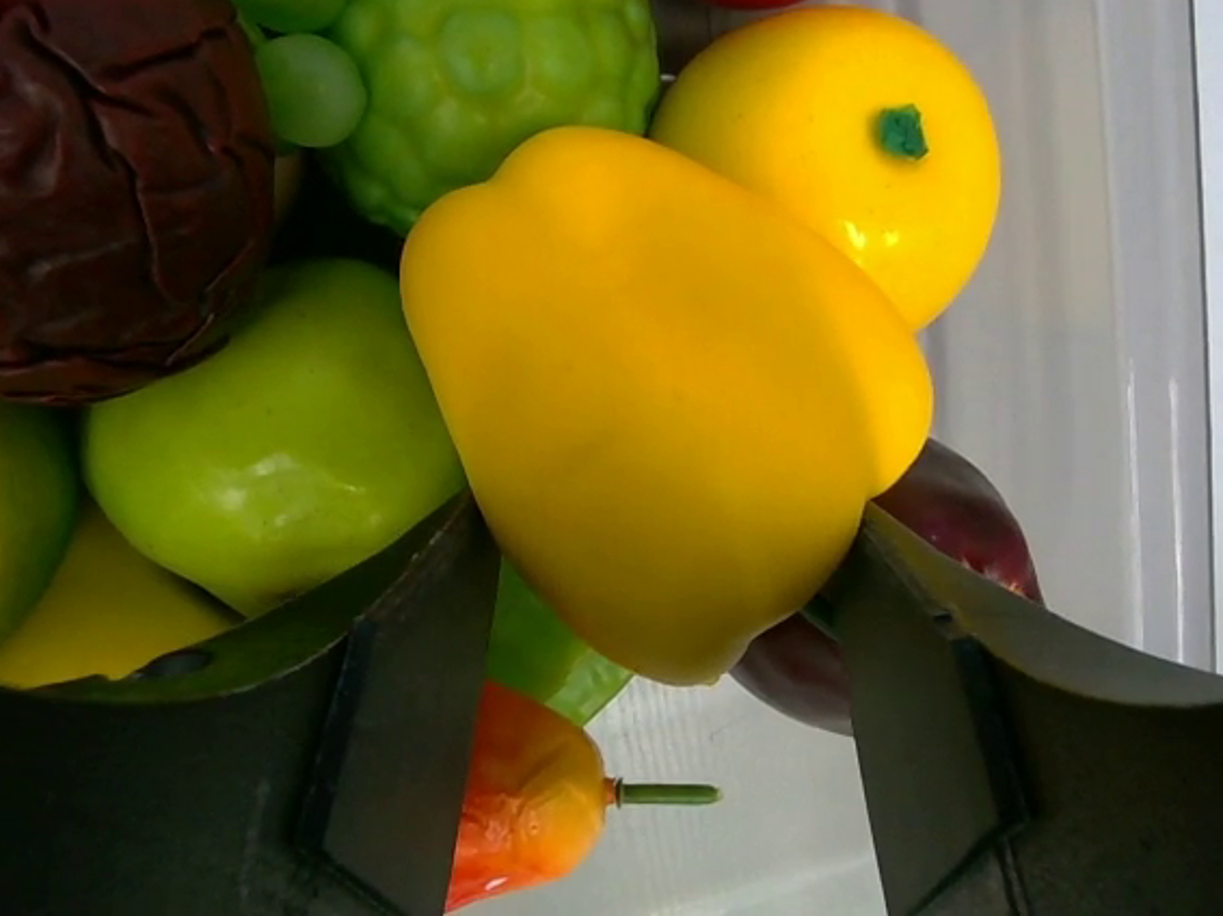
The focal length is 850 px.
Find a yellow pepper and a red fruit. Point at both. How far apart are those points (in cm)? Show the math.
Yellow pepper: pixel (679, 385), depth ≈ 11.9 cm
Red fruit: pixel (126, 115), depth ≈ 10.4 cm
Difference in the image plane ≈ 7.6 cm
Depth difference = 11.9 - 10.4 = 1.5 cm
Straight-line distance = √(difference in the image plane² + depth difference²) = √(7.6² + 1.5²) = 7.7 cm
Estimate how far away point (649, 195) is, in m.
0.131
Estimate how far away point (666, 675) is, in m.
0.127
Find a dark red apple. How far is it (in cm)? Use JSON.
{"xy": [794, 668], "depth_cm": 17.5}
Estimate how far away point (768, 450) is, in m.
0.119
